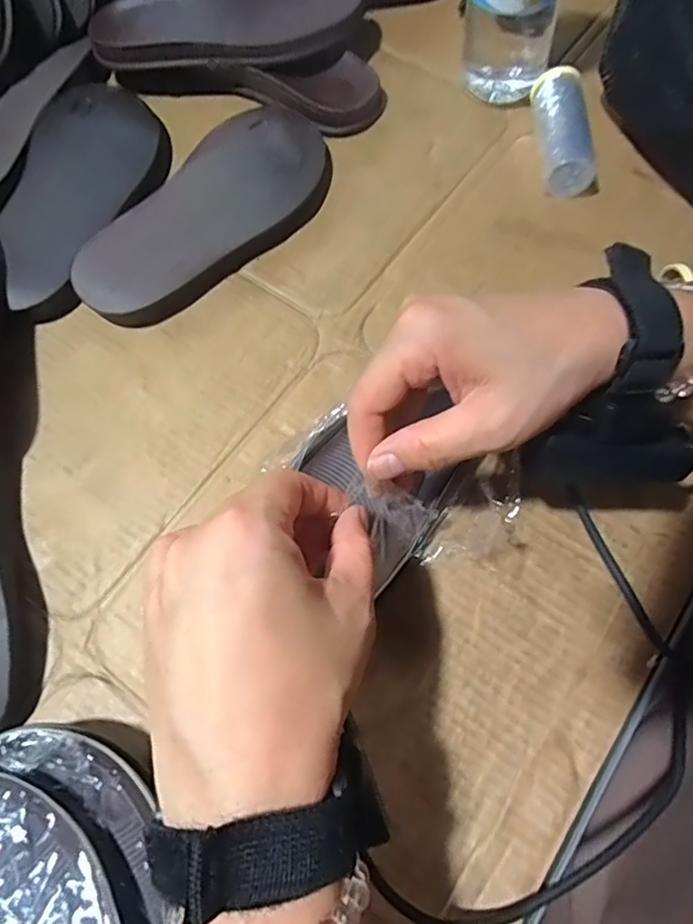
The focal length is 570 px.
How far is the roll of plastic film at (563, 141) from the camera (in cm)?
41.3
